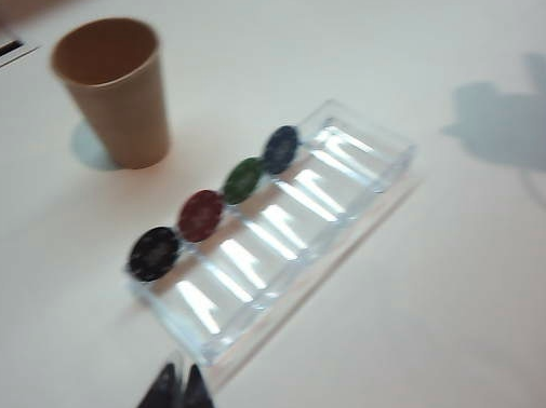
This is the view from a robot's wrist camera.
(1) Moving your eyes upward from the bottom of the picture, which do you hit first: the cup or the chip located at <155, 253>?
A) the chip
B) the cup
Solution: A) the chip
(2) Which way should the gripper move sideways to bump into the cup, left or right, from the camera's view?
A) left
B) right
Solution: A) left
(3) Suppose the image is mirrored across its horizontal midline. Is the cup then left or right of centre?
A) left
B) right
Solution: A) left
